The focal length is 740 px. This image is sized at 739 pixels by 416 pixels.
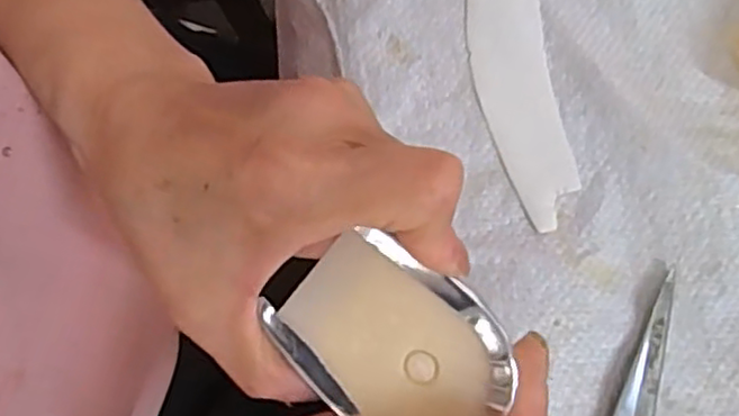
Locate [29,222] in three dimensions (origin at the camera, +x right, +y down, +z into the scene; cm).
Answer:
(-11.8, 0.4, 25.3)

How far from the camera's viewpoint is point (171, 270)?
205mm

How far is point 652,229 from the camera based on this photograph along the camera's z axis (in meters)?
0.32

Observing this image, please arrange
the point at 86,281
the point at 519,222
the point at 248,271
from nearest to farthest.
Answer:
the point at 248,271, the point at 86,281, the point at 519,222

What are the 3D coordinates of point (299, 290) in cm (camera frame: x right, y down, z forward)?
(-2.0, 2.3, 21.5)

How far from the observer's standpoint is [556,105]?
0.33m

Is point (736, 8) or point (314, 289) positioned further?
point (736, 8)

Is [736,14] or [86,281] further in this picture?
[736,14]

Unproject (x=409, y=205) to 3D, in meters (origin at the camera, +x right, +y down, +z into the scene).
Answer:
(0.009, -0.001, 0.176)

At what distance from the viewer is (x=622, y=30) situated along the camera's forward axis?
0.33 meters

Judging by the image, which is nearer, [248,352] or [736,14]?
[248,352]

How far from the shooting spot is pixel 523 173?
1.041ft

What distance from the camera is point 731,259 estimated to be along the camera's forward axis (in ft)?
1.02

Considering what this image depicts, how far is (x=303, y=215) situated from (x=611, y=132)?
0.626 ft

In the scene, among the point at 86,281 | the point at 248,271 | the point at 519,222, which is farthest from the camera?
the point at 519,222

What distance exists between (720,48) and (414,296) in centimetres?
21.1

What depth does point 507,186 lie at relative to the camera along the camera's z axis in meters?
0.32

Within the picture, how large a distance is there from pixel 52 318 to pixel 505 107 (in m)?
0.20

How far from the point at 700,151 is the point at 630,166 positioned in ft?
0.10

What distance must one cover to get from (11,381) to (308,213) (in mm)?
137

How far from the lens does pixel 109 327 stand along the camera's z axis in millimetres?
295

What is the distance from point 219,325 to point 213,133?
0.05 m

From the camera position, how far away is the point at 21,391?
25.2 cm
